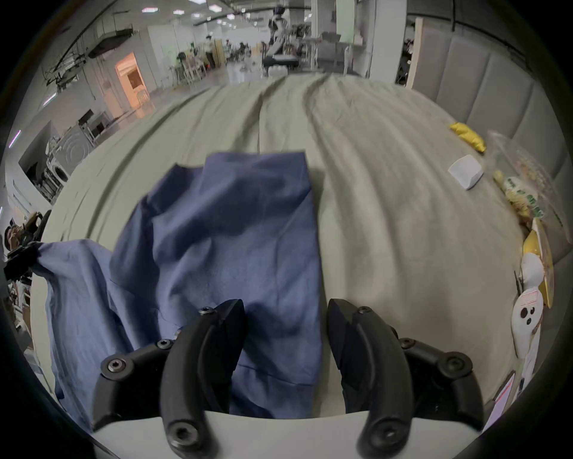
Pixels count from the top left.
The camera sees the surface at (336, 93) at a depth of 302 mm.
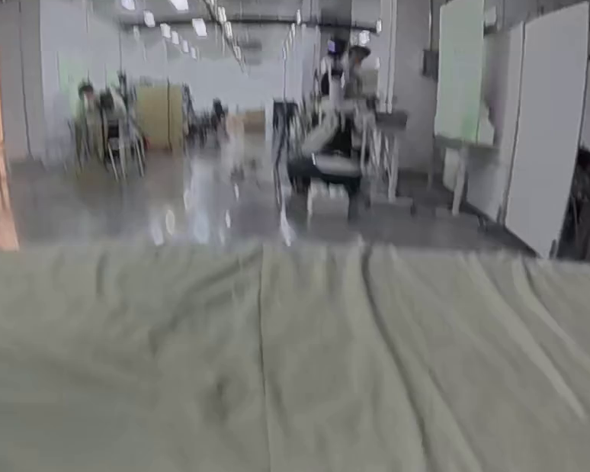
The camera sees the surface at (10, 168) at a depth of 5905 mm.
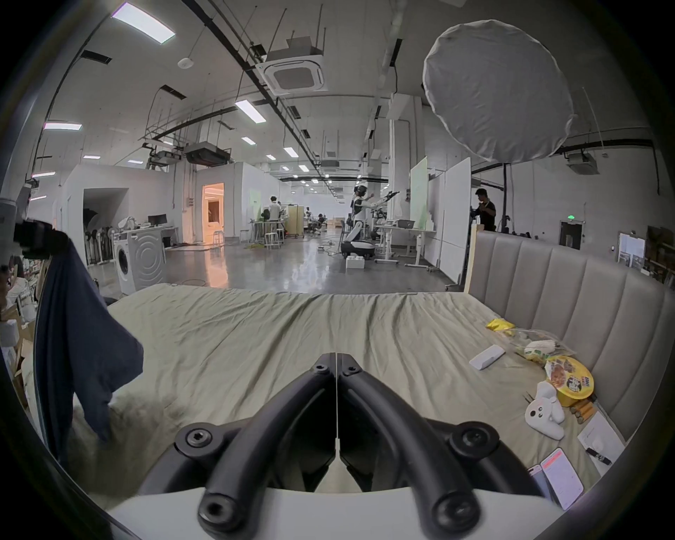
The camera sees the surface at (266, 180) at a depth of 6994 mm.
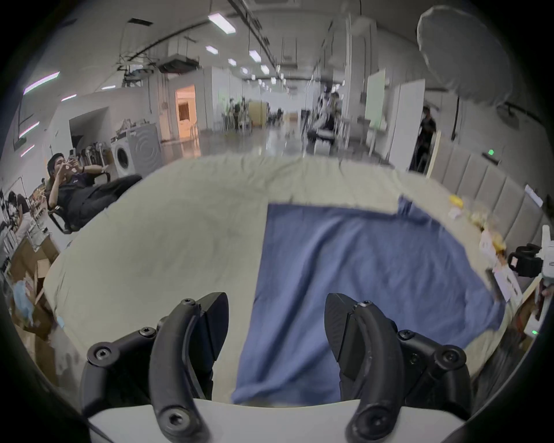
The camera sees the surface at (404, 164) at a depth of 2222 mm.
